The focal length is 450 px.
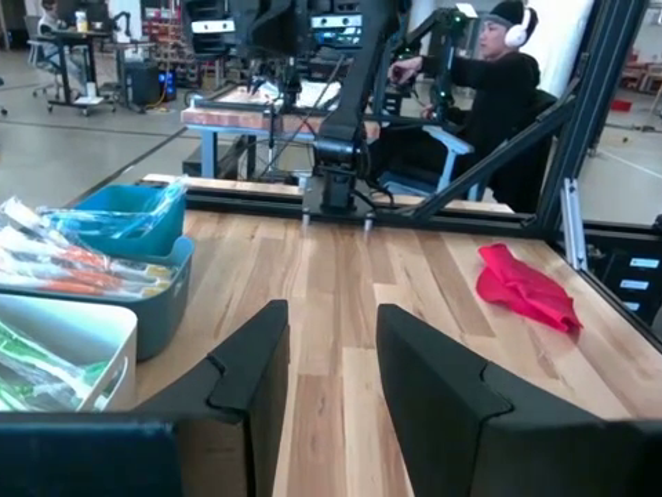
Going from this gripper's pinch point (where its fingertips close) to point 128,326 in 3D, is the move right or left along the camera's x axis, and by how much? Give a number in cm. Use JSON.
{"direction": "left", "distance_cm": 16.6}

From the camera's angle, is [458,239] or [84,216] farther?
[458,239]

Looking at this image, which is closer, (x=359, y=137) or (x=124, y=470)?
(x=124, y=470)

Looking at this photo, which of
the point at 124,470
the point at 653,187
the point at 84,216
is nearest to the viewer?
the point at 124,470

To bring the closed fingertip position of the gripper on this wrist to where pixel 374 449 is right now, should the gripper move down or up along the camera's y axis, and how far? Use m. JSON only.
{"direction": "down", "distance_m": 0.142}

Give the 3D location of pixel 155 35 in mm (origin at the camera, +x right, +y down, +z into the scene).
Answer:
(-2174, -2630, 5343)

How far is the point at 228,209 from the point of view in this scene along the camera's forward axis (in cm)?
78.2

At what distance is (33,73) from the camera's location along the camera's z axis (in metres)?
5.432

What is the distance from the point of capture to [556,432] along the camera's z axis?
4.7cm

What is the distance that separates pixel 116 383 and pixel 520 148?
675 mm

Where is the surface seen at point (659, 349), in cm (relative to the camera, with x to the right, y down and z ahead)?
(37.1, 11.5, 53.3)

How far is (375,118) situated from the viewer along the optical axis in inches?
69.68

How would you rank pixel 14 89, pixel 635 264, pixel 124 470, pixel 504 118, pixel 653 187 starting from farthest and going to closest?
pixel 14 89 > pixel 653 187 > pixel 504 118 > pixel 635 264 > pixel 124 470

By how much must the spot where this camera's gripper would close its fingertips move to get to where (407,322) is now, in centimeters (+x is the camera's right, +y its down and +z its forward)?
(1.5, -0.5, -1.6)

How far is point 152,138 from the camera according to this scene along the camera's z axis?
4.430 m

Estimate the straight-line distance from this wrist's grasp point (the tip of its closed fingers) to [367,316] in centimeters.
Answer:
43.2

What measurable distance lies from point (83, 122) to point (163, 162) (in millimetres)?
1868

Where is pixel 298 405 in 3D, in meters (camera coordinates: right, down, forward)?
(-0.030, 0.139, 0.394)

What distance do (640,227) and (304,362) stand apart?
727 mm

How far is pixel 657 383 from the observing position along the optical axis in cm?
47.7

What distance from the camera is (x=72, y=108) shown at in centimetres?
520.7

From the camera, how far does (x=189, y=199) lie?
785mm

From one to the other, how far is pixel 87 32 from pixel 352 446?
5.923 meters

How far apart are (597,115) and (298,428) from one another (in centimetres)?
65.6

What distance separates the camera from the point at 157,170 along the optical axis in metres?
3.577

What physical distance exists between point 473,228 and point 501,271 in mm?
161

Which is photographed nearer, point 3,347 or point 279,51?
point 3,347
